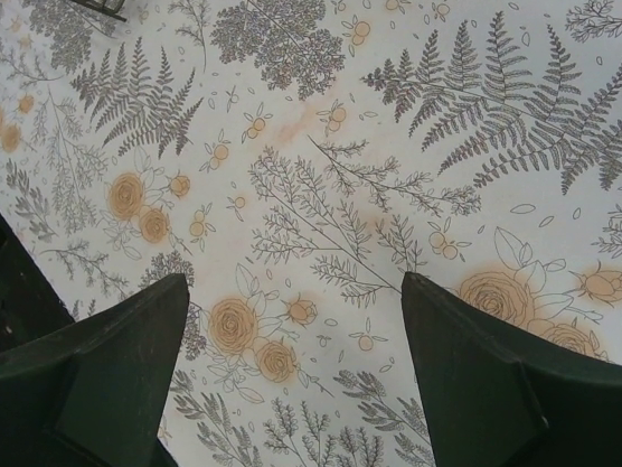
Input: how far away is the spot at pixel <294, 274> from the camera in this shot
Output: 29.7 cm
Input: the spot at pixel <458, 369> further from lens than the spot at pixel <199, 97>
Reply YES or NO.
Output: NO
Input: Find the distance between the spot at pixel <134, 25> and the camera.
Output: 37.6 cm
